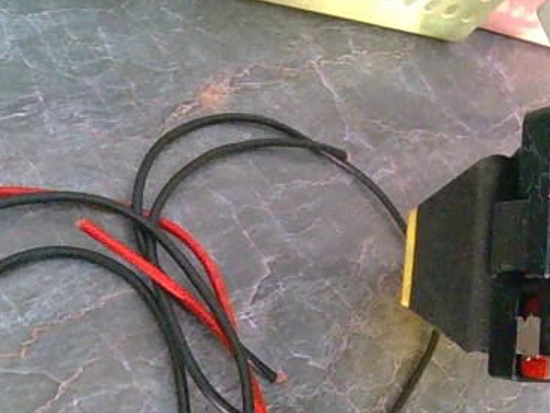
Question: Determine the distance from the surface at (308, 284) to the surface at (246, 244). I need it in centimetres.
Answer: 2.6 centimetres

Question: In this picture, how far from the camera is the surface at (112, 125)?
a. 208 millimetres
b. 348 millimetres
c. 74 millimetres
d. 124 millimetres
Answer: a. 208 millimetres

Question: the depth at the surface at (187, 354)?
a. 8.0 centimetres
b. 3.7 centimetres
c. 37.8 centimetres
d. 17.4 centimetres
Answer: d. 17.4 centimetres

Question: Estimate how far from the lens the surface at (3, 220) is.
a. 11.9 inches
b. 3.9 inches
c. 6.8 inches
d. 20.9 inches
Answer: c. 6.8 inches

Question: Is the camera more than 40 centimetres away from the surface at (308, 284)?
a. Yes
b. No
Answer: b. No

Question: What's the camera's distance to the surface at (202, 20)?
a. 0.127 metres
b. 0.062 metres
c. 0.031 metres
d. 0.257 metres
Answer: d. 0.257 metres

